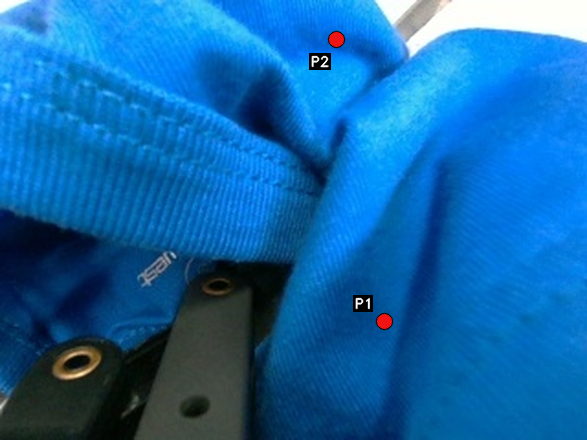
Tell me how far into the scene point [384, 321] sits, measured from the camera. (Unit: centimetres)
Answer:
6.9cm
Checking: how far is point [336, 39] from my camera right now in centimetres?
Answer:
9.1cm
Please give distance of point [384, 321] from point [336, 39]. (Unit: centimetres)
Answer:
6.3cm
